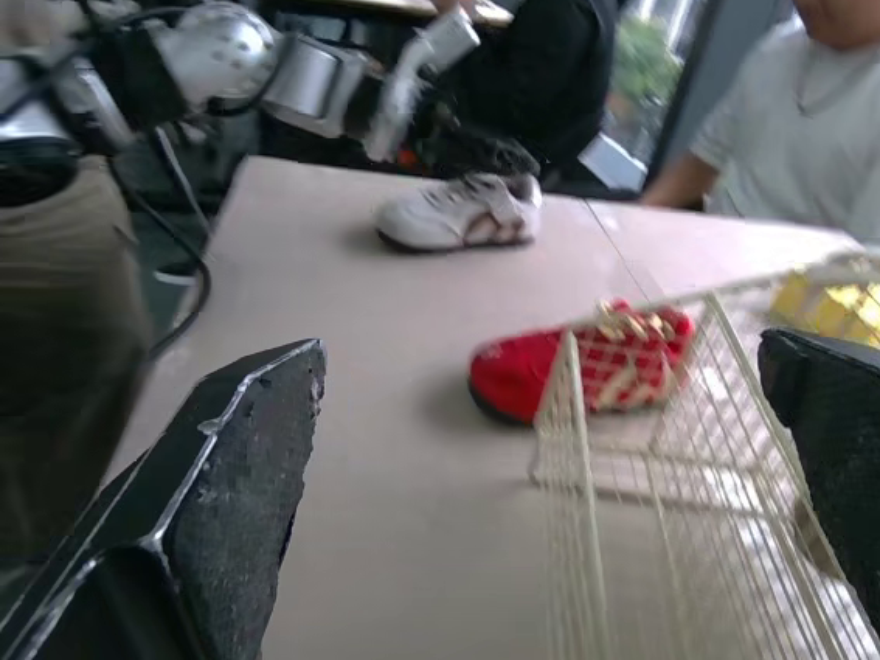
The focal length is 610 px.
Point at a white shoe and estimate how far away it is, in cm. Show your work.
Location: (474, 210)
Edge pixels: (377, 218), (541, 206)
Apparent size = √((541 − 377)² + (218 − 206)²) = 164 px
True size ≈ 15.3 cm
Distance = focal length × true size ÷ apparent size = 610 × 15.3 ÷ 164 = 56.9 cm
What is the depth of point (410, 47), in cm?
43.8
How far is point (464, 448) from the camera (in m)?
0.37
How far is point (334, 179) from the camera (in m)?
0.64
